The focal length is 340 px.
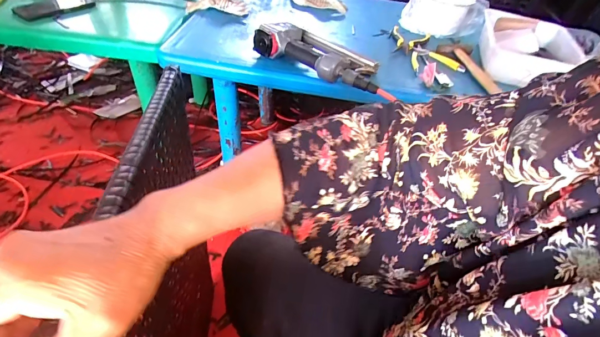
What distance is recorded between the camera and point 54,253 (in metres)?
0.164

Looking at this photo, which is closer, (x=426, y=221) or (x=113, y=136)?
(x=426, y=221)

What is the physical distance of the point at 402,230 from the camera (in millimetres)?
292

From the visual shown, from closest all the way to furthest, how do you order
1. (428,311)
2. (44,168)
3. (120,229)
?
(120,229) < (428,311) < (44,168)

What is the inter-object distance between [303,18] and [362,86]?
0.498 metres

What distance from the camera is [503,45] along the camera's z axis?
830 millimetres

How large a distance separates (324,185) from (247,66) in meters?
0.551

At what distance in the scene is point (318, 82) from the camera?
71.1 cm

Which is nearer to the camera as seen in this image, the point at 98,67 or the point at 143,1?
the point at 143,1

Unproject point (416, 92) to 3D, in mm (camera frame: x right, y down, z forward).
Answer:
(247, -161, 712)

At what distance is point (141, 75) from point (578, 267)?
38.78 inches

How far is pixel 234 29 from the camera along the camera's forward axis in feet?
2.836

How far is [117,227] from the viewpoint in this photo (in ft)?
0.626

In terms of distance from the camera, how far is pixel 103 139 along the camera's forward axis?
4.189ft

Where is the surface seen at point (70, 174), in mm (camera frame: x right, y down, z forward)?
(-798, 22, 1164)

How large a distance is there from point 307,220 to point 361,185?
0.175 ft

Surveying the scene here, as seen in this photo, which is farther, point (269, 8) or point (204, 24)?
point (269, 8)

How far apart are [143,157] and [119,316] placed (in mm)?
181

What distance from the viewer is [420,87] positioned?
718 millimetres

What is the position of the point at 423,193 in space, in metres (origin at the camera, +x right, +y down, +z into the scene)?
(0.099, 0.020, 0.267)

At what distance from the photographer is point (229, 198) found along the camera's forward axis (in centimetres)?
22.2

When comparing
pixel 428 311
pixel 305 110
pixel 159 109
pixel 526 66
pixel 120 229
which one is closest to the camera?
pixel 120 229
